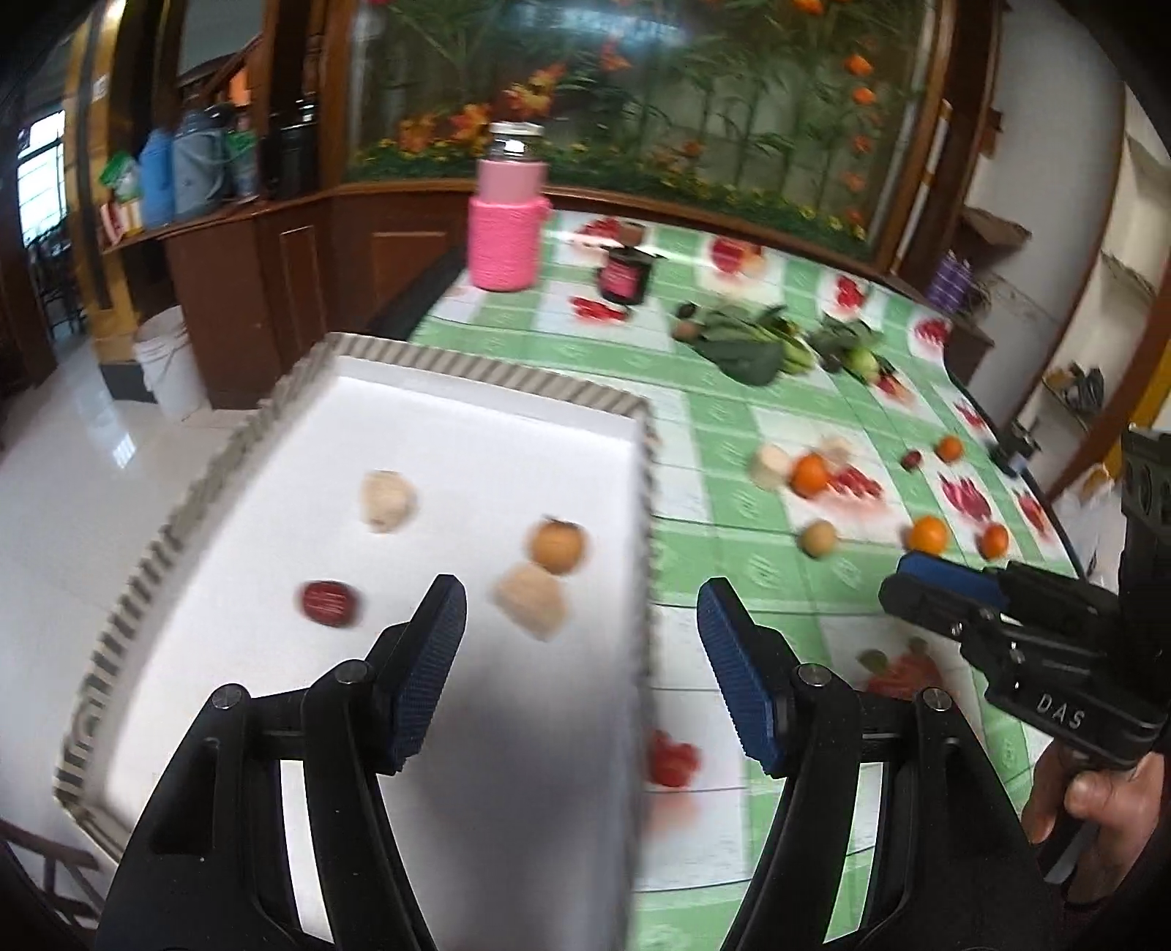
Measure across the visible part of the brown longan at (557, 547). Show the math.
Real size ≈ 2.9 cm
Edge pixels: (528, 541), (585, 554)
Apparent size = √((585 − 528)² + (554 − 541)²) = 58 px
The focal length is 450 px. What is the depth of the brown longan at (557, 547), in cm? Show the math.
Depth = focal length × real size ÷ apparent size = 450 × 2.9 ÷ 58 = 22.5 cm
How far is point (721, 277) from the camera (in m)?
0.570
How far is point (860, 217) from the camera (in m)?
1.126
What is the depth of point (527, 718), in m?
0.167
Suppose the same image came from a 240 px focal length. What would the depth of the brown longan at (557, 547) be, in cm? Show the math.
Depth = focal length × real size ÷ apparent size = 240 × 2.9 ÷ 58 = 12.0 cm
